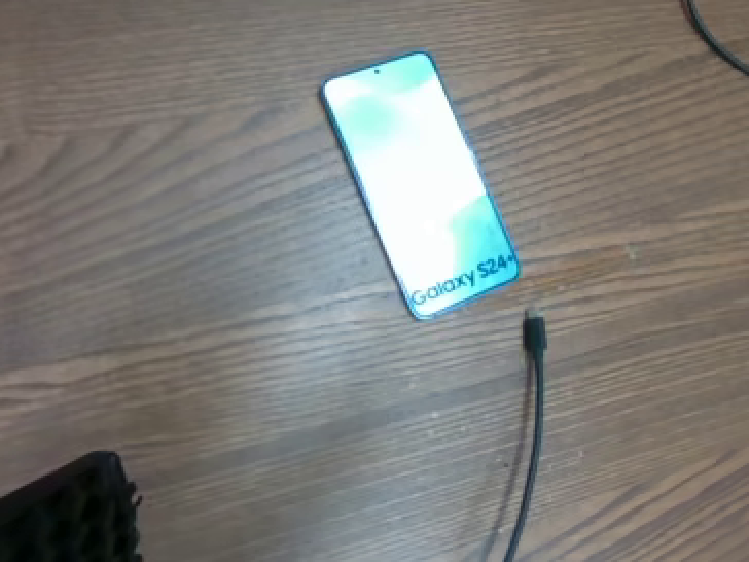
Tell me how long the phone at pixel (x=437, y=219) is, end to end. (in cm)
15.6 centimeters
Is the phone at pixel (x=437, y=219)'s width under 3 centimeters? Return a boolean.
false
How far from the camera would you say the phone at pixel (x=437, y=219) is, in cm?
41.1 centimeters
